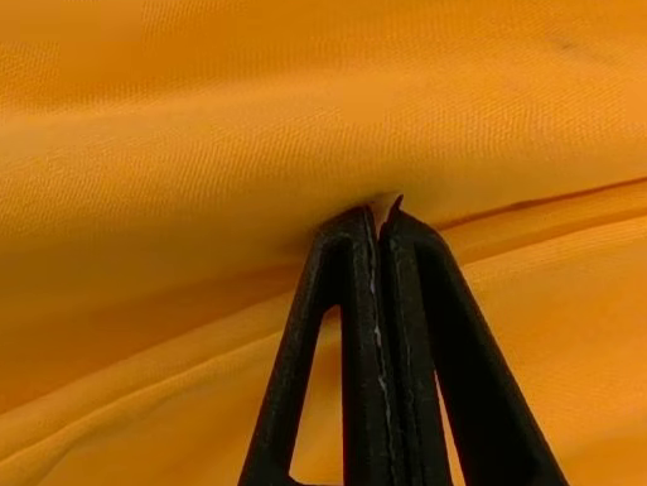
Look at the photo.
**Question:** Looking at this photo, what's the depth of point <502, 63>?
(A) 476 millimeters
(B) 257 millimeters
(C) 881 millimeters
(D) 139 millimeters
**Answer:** (D)

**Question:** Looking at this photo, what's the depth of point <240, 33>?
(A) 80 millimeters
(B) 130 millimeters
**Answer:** (B)

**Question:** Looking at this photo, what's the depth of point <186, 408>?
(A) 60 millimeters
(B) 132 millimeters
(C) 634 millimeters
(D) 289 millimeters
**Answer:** (B)

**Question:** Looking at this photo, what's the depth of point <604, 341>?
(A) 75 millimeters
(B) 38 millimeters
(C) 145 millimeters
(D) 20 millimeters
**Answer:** (C)

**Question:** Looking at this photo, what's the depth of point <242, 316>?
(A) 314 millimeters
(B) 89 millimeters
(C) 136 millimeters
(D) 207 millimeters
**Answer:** (C)

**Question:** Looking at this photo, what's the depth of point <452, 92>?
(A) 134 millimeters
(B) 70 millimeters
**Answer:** (A)

